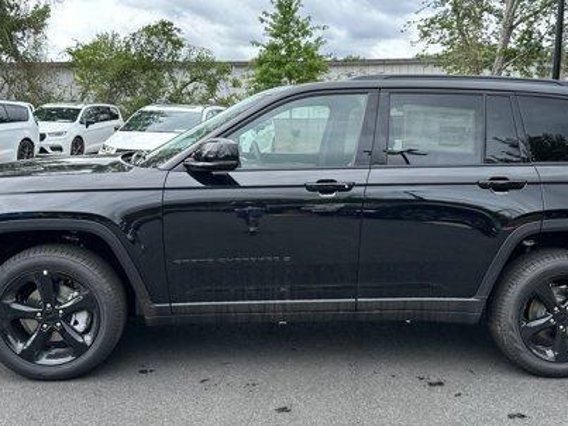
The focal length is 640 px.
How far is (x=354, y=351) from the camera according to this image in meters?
4.30

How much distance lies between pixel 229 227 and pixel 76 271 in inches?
36.1

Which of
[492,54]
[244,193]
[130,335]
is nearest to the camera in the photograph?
[244,193]

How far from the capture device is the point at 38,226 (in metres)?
3.69

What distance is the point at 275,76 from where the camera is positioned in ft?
69.9

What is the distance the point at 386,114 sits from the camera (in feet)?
12.8

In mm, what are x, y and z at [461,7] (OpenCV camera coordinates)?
(6696, -7722, 24284)

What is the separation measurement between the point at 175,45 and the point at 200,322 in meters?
23.8

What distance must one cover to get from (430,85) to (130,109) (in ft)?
76.4

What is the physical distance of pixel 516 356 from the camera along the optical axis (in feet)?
12.8

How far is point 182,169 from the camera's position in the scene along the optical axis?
3.75 meters

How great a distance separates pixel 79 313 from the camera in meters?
3.84

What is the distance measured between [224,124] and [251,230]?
26.6 inches

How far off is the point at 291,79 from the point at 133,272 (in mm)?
18495

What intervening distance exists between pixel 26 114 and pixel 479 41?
16.7 meters

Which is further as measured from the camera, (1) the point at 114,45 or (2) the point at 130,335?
(1) the point at 114,45

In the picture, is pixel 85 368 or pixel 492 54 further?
pixel 492 54

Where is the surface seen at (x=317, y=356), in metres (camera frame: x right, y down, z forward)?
(0.22, 0.94, 4.22)

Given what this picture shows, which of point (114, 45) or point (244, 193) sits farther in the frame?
point (114, 45)

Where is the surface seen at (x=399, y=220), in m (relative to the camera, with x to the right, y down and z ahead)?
(0.68, 0.05, 3.76)

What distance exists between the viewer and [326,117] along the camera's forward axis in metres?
3.91

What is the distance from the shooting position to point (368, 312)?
390cm

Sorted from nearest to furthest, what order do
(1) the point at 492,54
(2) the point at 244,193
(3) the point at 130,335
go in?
(2) the point at 244,193 → (3) the point at 130,335 → (1) the point at 492,54
